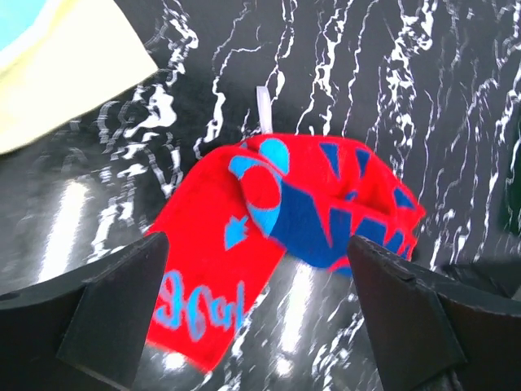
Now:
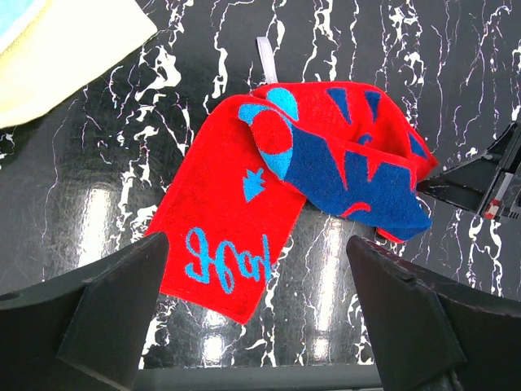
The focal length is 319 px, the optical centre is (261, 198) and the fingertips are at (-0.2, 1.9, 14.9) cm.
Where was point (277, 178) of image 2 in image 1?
[261, 230]
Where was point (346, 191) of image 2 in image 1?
[329, 248]
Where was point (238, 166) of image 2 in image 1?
[222, 213]
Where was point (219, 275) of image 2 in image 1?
[190, 320]
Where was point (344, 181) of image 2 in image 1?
[328, 237]
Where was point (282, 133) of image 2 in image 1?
[271, 190]
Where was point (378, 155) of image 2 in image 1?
[363, 212]
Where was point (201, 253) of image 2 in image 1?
[174, 298]
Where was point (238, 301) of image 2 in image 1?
[206, 348]
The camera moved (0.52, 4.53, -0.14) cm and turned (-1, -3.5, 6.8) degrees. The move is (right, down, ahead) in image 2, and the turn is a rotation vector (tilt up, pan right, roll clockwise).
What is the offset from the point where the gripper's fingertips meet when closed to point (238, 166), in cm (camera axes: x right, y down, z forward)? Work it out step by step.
In image 1: (222, 213)
Lens distortion: small
With the camera's turn undone = (222, 213) rotated by (1, 3.5, -6.8) degrees = (243, 211)
Parallax in y = 211 - 166 = 45 px
Pixels from centre = 211 - 198 = 13 px
Depth = (focal length · move down - pixels from centre · move ahead) / parallax = (319 · 4.53 - 13 · (-0.14)) / 45 = (1445.07 - (-1.82)) / 45 = 1446.89 / 45 = 32.2 cm
Right of the camera = (x - centre x) · depth / focal length = (238 - 261) · 32.2 / 319 = -2.3 cm
Down from the camera = (y - centre y) · depth / focal length = (166 - 198) · 32.2 / 319 = -3.2 cm
Offset = (right, down, depth) - fingertips = (-2.3, -3.2, 32.2) - (-0.2, 1.9, 14.9) = (-2.1, -5.1, 17.3) cm
Between the fingers? no
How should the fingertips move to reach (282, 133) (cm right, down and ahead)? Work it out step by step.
In image 1: (271, 190)
Lens distortion: small
With the camera's turn undone = (271, 190) rotated by (1, 3.5, -6.8) degrees = (289, 182)
Parallax in y = 182 - 133 = 49 px
Pixels from centre = 182 - 198 = -16 px
Depth = (focal length · move down - pixels from centre · move ahead) / parallax = (319 · 4.53 - (-16) · (-0.14)) / 49 = (1445.07 - 2.24) / 49 = 1442.83 / 49 = 29.4 cm
Right of the camera = (x - centre x) · depth / focal length = (282 - 261) · 29.4 / 319 = 1.9 cm
Down from the camera = (y - centre y) · depth / focal length = (133 - 198) · 29.4 / 319 = -6.0 cm
Offset = (right, down, depth) - fingertips = (1.9, -6.0, 29.4) - (-0.2, 1.9, 14.9) = (2.1, -7.9, 14.5) cm
Between the fingers? no
